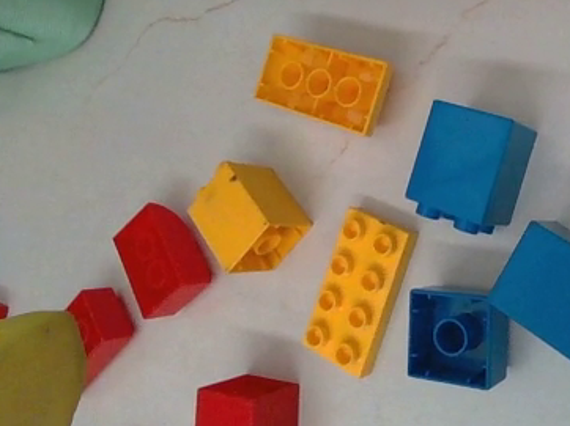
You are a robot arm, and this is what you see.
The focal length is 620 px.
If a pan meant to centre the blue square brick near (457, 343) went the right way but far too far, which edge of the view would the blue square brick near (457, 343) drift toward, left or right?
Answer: left
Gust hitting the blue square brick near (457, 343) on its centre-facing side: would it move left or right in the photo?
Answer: right
